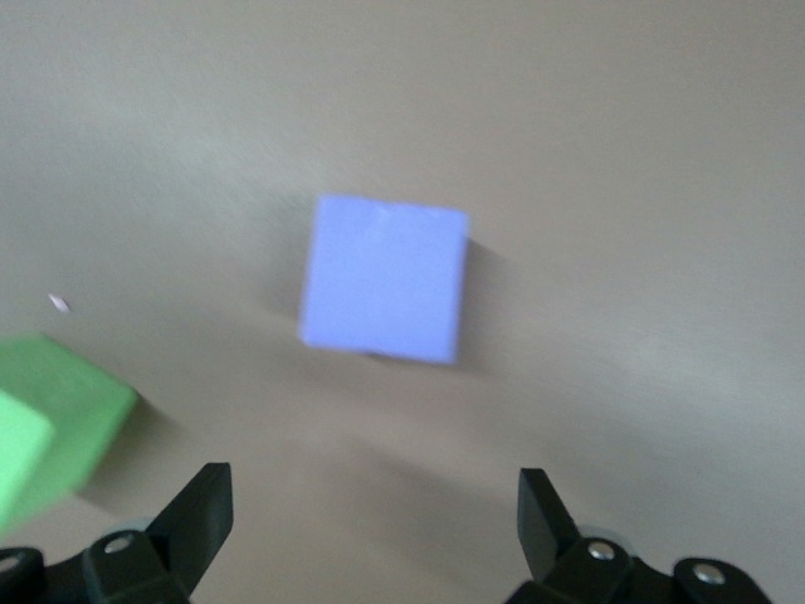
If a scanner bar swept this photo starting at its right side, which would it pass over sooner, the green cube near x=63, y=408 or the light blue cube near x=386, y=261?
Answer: the light blue cube
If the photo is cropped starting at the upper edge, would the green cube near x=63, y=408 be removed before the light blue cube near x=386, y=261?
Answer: no
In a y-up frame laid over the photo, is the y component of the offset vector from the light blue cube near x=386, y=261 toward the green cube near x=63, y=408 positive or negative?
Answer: negative
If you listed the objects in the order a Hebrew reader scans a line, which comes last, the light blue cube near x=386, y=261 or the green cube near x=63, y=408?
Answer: the green cube
